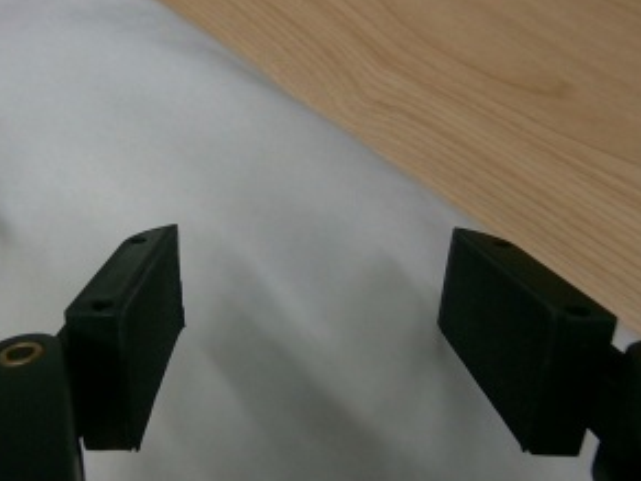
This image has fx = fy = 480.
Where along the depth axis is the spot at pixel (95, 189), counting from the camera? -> 13.9 cm
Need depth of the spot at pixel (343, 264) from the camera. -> 11.5 cm
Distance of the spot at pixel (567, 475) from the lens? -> 9.8 cm
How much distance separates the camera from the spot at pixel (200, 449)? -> 9.6 cm
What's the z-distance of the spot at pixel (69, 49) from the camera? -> 15.8 cm
